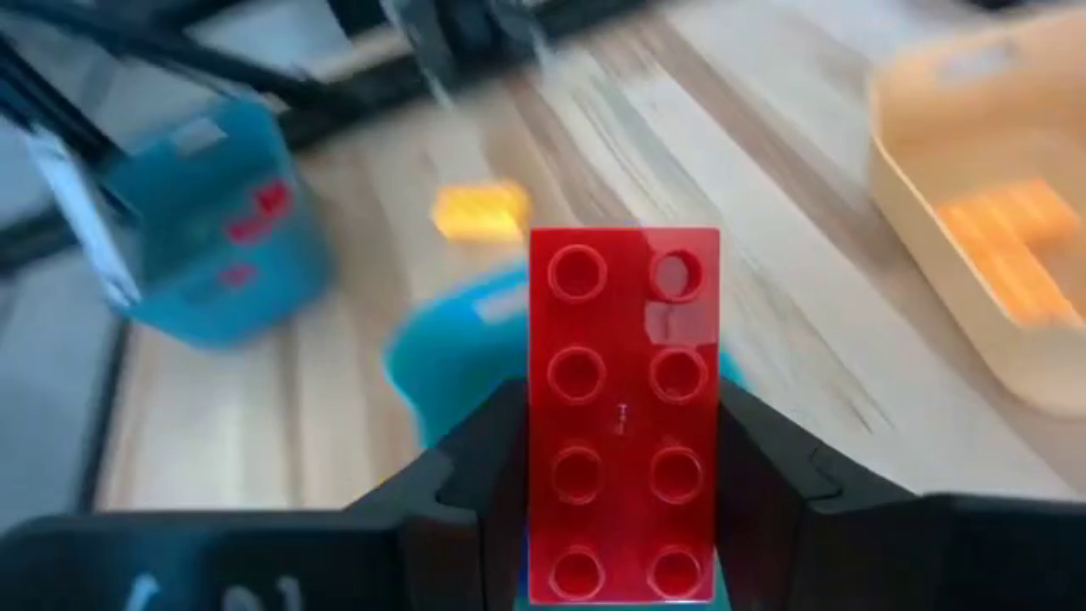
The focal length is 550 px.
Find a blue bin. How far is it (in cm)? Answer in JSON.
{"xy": [231, 265], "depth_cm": 34.9}
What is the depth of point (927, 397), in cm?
27.1
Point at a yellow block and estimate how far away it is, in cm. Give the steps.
Pixel: (481, 211)
Edge pixels: (433, 211), (528, 211)
Span in the image = 528 − 433 = 95 px
Real span ≈ 7.2 cm
Depth = focal length × real span ÷ span in the image = 550 × 7.2 ÷ 95 = 41.7 cm
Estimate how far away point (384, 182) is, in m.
0.481
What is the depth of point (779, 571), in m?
0.064
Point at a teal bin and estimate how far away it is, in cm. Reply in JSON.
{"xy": [459, 350], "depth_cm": 29.4}
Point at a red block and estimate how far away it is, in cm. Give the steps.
Pixel: (623, 282)
Edge pixels: (530, 416), (715, 417)
Span in the image = √((715 − 530)² + (417 − 416)²) = 185 px
Real span ≈ 3.0 cm
Depth = focal length × real span ÷ span in the image = 550 × 3.0 ÷ 185 = 8.9 cm
